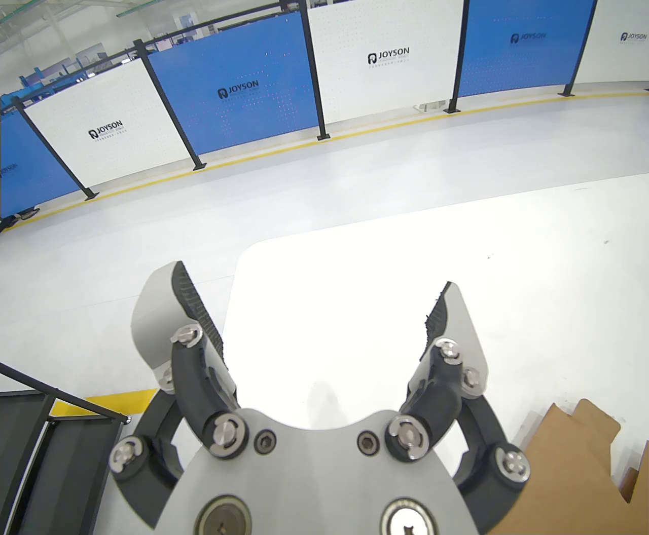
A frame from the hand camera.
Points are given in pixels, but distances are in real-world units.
The distance from the point at 80,300 to the point at 508,491 is 1.91 meters.
The point at 80,300 appears at a camera distance of 1.33 meters.
Subtracting the depth of the point at 508,491 from that of the point at 100,312 gives 1.23 meters.
From the viewpoint of this photo, the point at 509,289 is 0.30 meters away.
Measured from the camera, the point at 555,349 is 0.24 meters away.
The z-distance from the camera to the point at 180,163 is 2.19 meters.
The estimated depth of the point at 524,158 from the camera is 1.66 meters.
